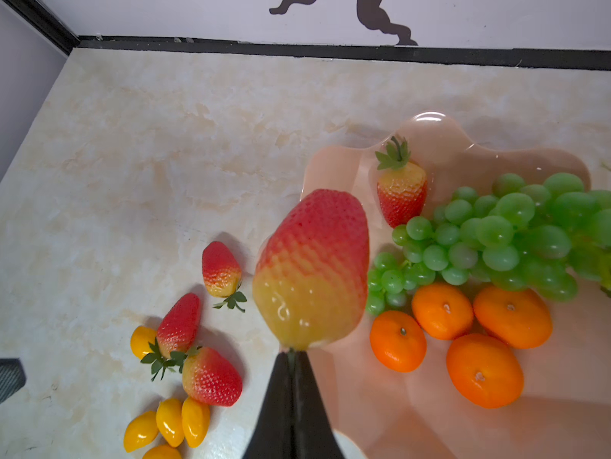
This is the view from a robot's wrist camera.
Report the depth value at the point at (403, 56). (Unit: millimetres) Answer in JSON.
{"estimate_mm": 331}
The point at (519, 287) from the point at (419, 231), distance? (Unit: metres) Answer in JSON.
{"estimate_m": 0.070}
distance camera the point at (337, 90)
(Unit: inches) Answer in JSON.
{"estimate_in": 12.9}
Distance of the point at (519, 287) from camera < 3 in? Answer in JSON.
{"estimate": false}
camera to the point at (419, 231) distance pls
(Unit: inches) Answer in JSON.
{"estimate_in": 8.5}
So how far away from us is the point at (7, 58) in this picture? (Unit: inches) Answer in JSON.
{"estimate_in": 16.2}
